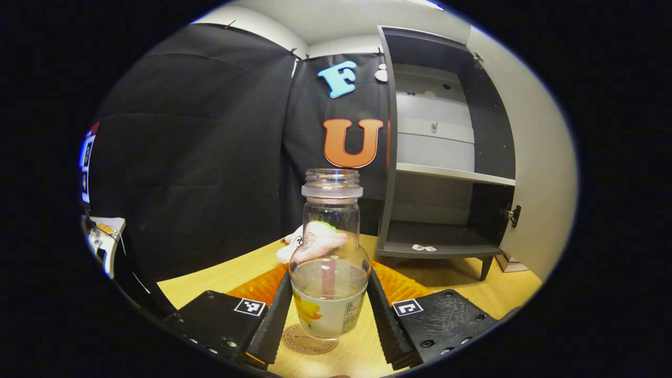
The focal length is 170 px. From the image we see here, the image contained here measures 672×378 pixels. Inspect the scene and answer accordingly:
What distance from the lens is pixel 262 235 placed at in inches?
33.08

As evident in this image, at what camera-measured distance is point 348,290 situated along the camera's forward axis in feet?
0.306

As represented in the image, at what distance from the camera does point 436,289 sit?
0.307m

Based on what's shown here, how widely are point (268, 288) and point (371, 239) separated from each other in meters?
0.666

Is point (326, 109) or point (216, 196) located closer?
point (216, 196)

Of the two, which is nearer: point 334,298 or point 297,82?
point 334,298

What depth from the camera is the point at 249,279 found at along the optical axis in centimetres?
33.5

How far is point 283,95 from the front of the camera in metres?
0.800

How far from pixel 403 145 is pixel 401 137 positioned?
3.2 cm

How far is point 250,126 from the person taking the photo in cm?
70.6

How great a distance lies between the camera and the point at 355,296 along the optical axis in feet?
0.312

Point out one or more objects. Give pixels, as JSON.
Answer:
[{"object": "coaster", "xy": [310, 340]}, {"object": "table", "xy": [473, 296]}]

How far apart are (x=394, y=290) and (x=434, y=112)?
0.677m

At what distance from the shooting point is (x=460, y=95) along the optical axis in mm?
443

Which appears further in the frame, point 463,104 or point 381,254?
point 463,104

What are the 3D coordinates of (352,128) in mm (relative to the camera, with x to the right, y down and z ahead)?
(85, -354, 783)

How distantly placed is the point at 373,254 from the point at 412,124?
22.02 inches

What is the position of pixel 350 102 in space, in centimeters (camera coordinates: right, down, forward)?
(8.3, -54.4, 78.9)
